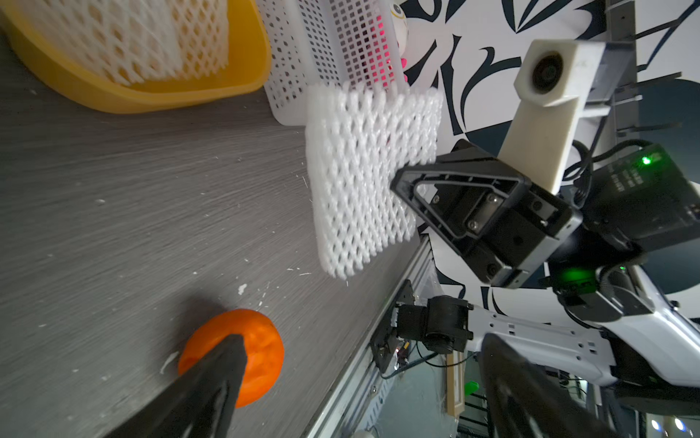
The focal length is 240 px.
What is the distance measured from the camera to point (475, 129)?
2.017 ft

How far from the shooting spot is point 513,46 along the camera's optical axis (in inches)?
21.14

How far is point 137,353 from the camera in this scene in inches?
7.19

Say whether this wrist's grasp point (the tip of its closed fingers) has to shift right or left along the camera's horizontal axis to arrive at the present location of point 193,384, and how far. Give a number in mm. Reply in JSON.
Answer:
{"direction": "left", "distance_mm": 46}

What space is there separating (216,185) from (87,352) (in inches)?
5.65

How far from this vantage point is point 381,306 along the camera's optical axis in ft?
1.61

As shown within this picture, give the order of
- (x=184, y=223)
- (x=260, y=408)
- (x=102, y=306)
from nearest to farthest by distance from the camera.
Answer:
(x=102, y=306), (x=184, y=223), (x=260, y=408)

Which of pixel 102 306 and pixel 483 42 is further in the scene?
pixel 483 42

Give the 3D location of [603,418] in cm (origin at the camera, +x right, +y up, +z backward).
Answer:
(40.9, -32.1, -40.3)

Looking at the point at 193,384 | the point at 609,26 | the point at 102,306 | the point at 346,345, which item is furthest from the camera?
the point at 609,26

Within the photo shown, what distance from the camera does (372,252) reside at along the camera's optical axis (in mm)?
159

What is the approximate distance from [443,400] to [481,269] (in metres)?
0.76

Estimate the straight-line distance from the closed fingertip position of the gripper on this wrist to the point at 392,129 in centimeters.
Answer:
10.0

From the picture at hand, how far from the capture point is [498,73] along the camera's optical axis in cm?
56.2

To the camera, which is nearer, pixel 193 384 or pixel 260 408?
pixel 193 384

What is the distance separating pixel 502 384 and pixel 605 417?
1.813 ft

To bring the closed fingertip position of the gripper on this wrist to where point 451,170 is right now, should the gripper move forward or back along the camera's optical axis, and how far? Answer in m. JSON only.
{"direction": "forward", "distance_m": 0.052}

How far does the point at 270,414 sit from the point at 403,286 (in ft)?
1.19

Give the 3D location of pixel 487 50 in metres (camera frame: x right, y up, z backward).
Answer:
(0.300, 0.344, -0.560)

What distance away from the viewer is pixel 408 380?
54.3 cm

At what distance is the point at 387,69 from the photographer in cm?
42.9

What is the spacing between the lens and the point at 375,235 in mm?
155

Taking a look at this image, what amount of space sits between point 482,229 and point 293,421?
0.30m

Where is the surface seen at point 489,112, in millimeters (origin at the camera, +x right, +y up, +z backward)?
(321, 222, -591)

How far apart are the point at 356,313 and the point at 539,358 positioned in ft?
0.95

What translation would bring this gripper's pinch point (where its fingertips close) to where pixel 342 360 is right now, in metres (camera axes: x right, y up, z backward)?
(-0.021, -0.164, -0.279)

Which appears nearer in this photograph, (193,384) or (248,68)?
(193,384)
